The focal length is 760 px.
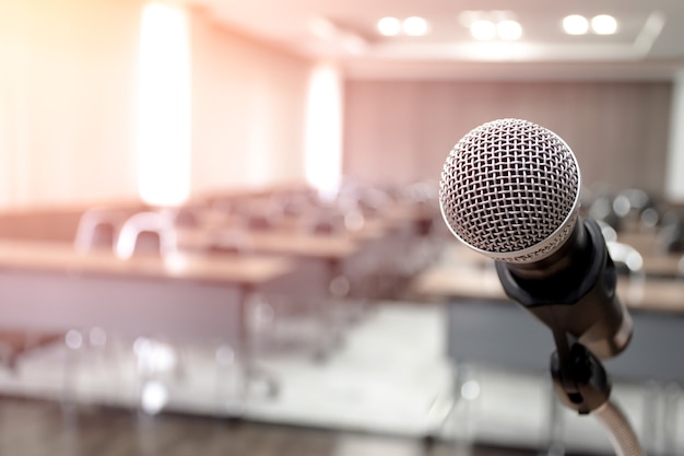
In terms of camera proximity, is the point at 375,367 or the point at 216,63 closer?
the point at 375,367

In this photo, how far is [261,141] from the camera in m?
10.8

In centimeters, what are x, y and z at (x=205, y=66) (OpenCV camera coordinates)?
(-155, -185, 866)

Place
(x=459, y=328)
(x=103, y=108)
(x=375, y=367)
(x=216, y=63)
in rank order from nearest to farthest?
(x=459, y=328)
(x=375, y=367)
(x=103, y=108)
(x=216, y=63)

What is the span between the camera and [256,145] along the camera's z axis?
10.6m

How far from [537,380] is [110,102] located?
14.2 feet

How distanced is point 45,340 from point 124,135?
2.19 meters

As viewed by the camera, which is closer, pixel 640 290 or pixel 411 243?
pixel 640 290

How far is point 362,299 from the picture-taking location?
761cm

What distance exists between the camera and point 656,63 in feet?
29.2

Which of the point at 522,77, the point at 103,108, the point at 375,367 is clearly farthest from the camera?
the point at 522,77

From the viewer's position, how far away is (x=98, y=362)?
5.35m

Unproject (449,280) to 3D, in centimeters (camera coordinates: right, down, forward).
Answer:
(60, 29, 423)

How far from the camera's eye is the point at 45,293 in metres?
4.33

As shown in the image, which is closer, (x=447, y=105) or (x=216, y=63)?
(x=216, y=63)

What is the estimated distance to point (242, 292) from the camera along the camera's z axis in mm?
4129

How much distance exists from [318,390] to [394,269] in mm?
4181

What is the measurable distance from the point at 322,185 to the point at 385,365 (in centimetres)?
888

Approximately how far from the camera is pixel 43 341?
5664mm

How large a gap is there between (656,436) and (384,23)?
18.2 ft

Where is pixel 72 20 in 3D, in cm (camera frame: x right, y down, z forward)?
(-214, -165, 601)

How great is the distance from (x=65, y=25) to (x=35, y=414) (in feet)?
10.2

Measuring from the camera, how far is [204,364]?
214 inches
